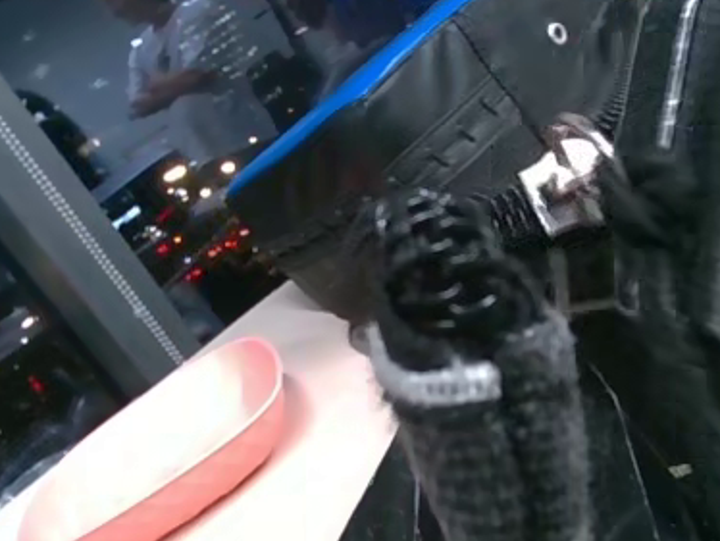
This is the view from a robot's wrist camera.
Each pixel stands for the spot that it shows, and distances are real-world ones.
dist pixel (699,149) to pixel (312,247): 17.0 inches
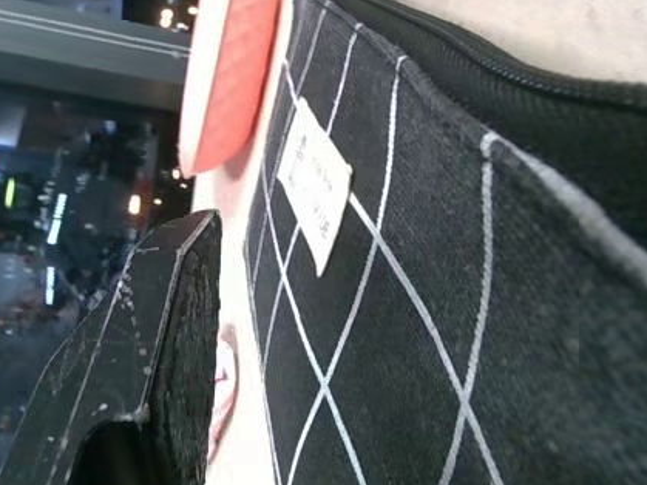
dist pixel (215,224) to pixel (269,217): 4.9 inches
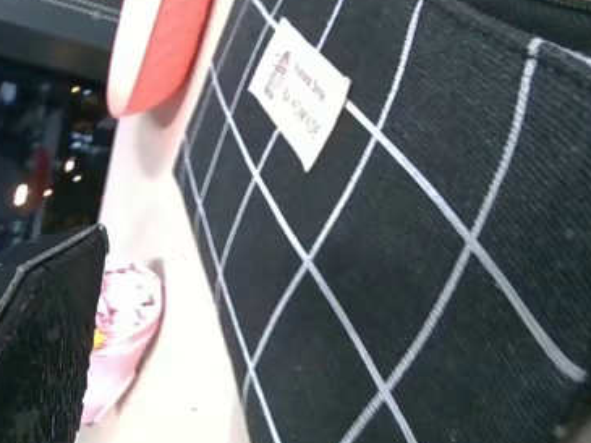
dist pixel (222,118) to pixel (242,303): 2.9 inches
